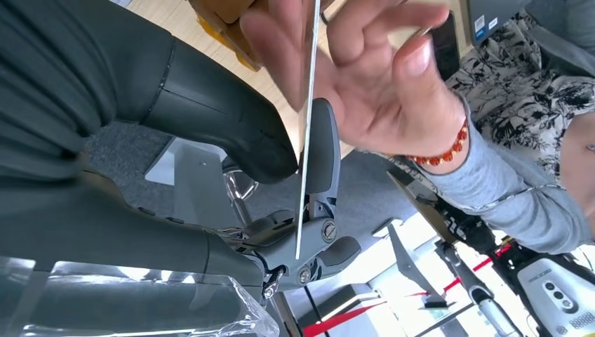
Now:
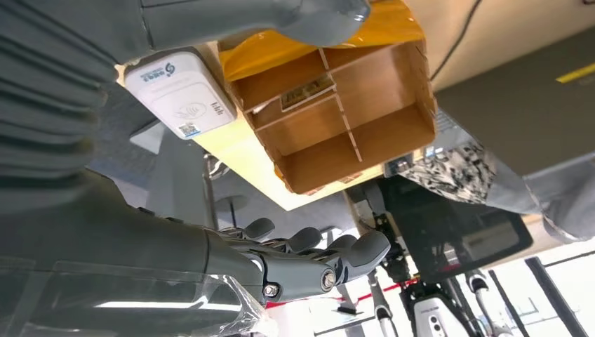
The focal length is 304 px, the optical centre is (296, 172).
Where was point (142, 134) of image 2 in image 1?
[156, 168]
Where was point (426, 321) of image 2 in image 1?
[540, 291]
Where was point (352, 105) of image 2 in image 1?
out of view
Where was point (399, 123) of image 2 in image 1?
out of view
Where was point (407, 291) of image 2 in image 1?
[501, 261]
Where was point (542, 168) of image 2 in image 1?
out of view
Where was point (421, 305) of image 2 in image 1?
[526, 272]
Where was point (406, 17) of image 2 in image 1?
out of view
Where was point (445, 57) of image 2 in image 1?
out of view
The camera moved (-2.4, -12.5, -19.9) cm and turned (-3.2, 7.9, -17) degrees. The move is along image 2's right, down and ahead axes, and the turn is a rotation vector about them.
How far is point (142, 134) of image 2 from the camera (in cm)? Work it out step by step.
Same point in image 1: (156, 168)
Lens distortion: small
Corrected for the turn = (156, 168) rotated by (3.2, -7.9, 17) degrees = (112, 99)
Disparity in y = 99 − 134 = -35 px
Pixels from centre = 99 − 172 = -73 px
Depth = (focal length × move down − pixels from centre × move ahead) / disparity = (304 × (-12.5) − (-73) × (-19.9)) / (-35) = (-3800 − 1452.7) / (-35) = -5252.7 / (-35) = 150.1 cm
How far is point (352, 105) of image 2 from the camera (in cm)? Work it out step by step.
Same point in image 1: out of view, so can't triangulate
Depth by eye ≈ 39.2 cm
